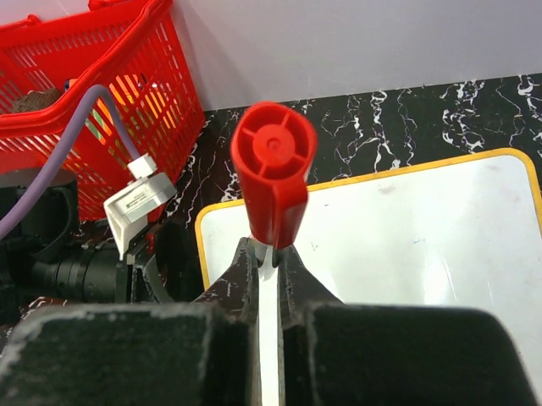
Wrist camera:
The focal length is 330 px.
dist the spot at pixel (x=105, y=114) to the spot at pixel (x=494, y=312), in inches? -> Around 17.8 inches.
Depth-wise, which is further back, the spot at pixel (x=37, y=144) or the spot at pixel (x=494, y=312)? -> The spot at pixel (x=37, y=144).
Which sits further from the lens, the spot at pixel (x=39, y=77) or the spot at pixel (x=105, y=114)? -> The spot at pixel (x=39, y=77).
Work out whether the spot at pixel (x=498, y=80) or the spot at pixel (x=32, y=139) is the more distant one. -> The spot at pixel (x=498, y=80).
What's the distance to the spot at pixel (x=164, y=16) from the camera position, in inches? -> Around 19.6 inches.
need distance the spot at pixel (x=32, y=139) to the spot at pixel (x=164, y=16)
Use inches. -> Around 10.5 inches.
Straight-line distance, the spot at pixel (x=37, y=144) to the spot at pixel (x=498, y=80), in inches? -> Around 26.4 inches.
